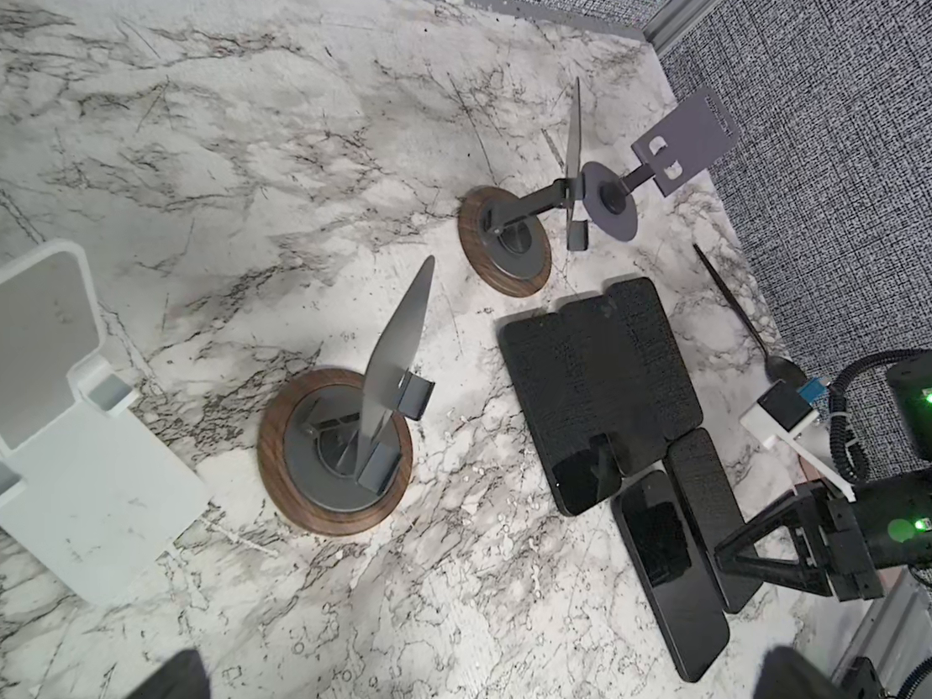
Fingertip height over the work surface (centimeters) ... 23.5
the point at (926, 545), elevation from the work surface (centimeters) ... 16.2
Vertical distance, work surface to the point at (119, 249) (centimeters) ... 0.0
